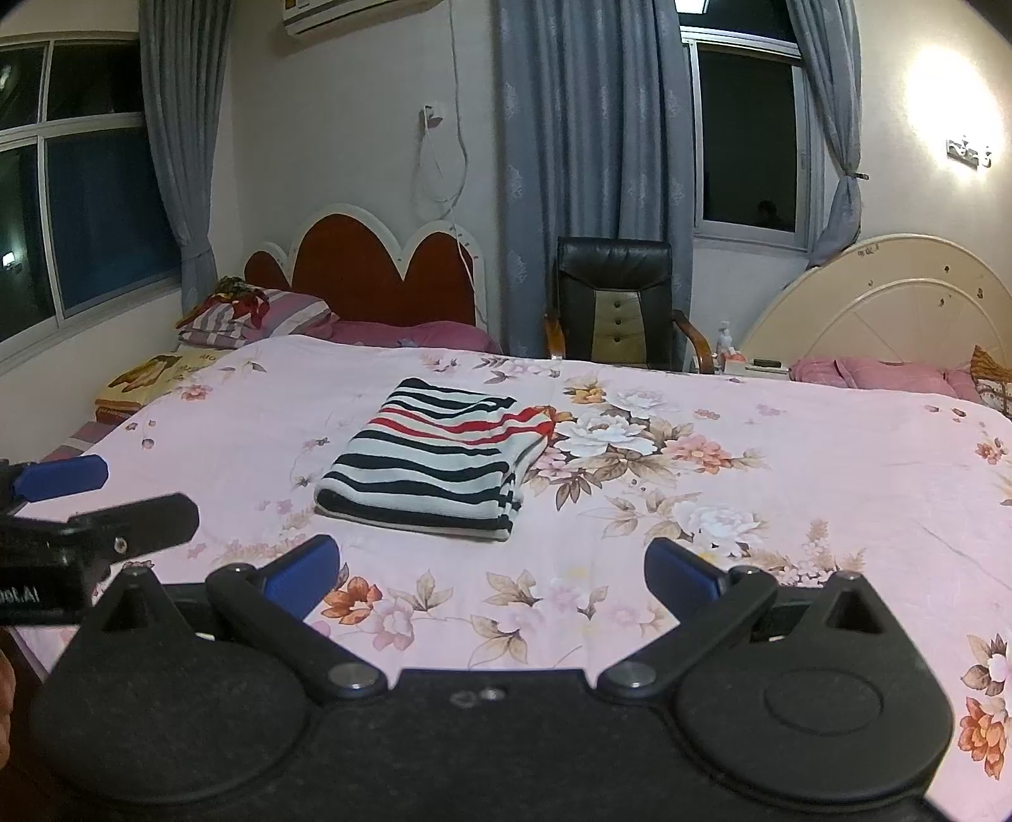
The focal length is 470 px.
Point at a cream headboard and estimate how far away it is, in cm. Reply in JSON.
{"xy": [885, 303], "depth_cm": 146.3}
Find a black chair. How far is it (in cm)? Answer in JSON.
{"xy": [617, 303], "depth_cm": 163.9}
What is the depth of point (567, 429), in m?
0.65
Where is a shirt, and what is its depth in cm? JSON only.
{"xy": [436, 458], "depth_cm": 51.9}
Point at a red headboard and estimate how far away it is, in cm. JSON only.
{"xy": [379, 272], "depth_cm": 201.5}
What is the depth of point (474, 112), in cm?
165.7
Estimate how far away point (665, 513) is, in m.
0.47
